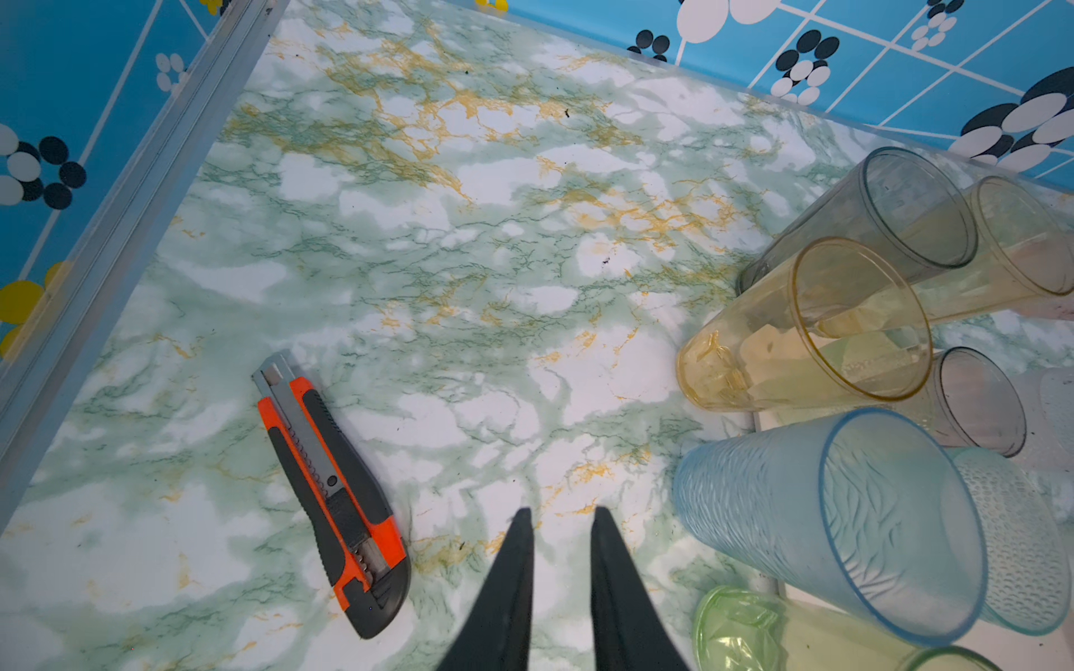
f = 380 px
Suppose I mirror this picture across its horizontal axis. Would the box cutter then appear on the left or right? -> Left
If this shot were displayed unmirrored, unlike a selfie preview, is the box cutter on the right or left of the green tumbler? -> Left
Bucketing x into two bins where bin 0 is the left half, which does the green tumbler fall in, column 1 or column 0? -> Column 1
